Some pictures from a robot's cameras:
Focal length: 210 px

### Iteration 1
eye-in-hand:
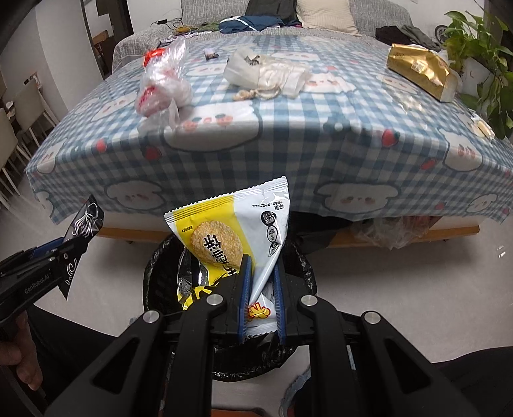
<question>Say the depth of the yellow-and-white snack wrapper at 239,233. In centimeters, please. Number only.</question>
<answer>12.4</answer>
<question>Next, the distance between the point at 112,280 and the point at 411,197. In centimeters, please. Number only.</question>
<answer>85.5</answer>
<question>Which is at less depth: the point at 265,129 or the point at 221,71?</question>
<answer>point at 265,129</answer>

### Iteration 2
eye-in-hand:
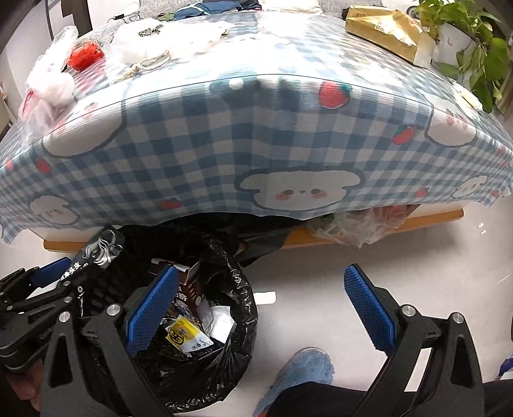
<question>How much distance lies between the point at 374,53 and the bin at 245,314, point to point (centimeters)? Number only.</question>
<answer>37.2</answer>
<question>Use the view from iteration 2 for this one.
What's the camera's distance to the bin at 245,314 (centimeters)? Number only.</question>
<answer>21.7</answer>
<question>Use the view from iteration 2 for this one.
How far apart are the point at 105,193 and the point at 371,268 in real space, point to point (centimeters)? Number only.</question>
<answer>60.8</answer>
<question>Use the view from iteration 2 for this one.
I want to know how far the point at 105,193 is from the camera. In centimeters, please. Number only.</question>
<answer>17.0</answer>
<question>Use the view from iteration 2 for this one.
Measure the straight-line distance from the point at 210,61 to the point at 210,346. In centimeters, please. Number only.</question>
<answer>47.1</answer>
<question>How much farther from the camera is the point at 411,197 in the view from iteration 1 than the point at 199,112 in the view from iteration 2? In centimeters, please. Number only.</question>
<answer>13.2</answer>
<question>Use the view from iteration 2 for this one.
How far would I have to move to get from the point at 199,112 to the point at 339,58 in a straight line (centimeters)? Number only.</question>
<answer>13.4</answer>
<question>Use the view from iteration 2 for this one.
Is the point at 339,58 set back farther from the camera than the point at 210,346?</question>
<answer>no</answer>
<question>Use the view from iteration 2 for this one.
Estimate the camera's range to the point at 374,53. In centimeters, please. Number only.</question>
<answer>17.9</answer>
